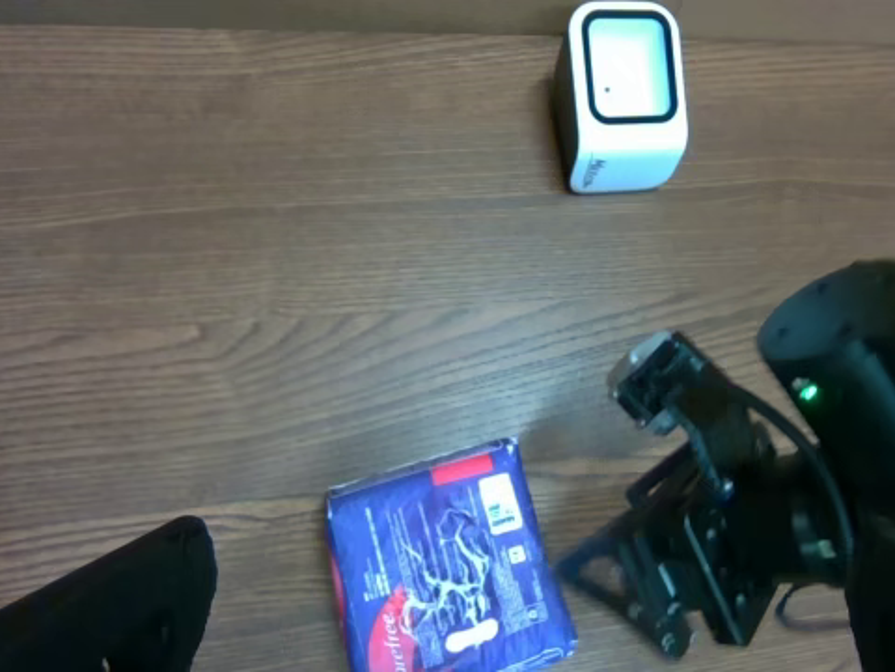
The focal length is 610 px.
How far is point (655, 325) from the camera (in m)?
0.478
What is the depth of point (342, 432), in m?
0.411
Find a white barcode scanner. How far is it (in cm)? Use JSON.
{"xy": [619, 68], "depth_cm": 44.9}
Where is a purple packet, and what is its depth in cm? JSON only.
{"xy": [450, 600], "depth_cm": 33.8}
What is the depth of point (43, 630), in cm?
6.2
